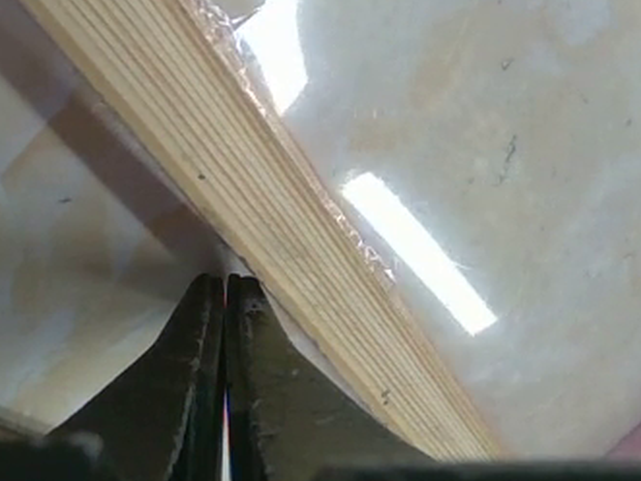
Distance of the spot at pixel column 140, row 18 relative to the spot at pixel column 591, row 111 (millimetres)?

About 112 mm

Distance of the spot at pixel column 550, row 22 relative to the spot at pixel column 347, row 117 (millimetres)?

About 47 mm

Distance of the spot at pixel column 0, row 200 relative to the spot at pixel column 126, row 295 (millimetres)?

About 30 mm

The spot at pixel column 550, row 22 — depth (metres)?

About 0.165 m

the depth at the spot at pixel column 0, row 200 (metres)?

About 0.122 m

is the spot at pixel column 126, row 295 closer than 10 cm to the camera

No

